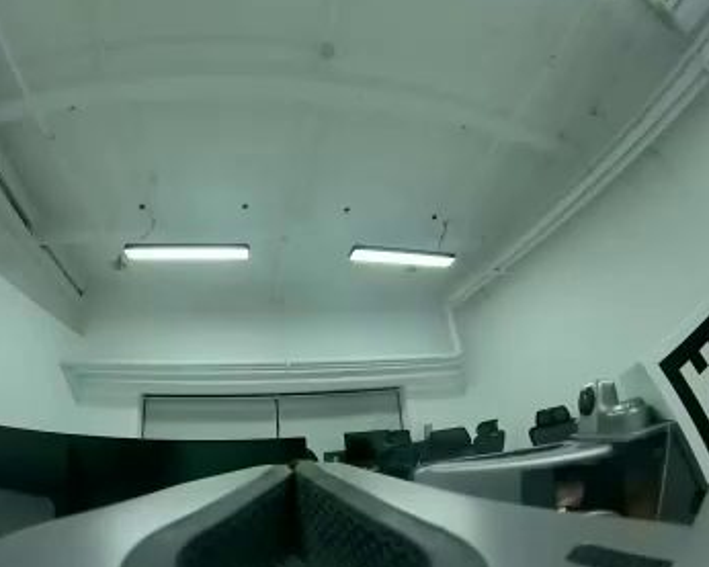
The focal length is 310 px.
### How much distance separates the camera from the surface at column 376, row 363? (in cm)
about 379.9 centimeters

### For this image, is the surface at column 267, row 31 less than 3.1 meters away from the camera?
yes

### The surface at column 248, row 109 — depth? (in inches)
about 87.0 inches

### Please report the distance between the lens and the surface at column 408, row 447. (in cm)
about 305.5 centimeters

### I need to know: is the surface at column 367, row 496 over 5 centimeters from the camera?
yes

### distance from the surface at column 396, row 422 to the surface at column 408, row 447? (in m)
about 1.057 meters

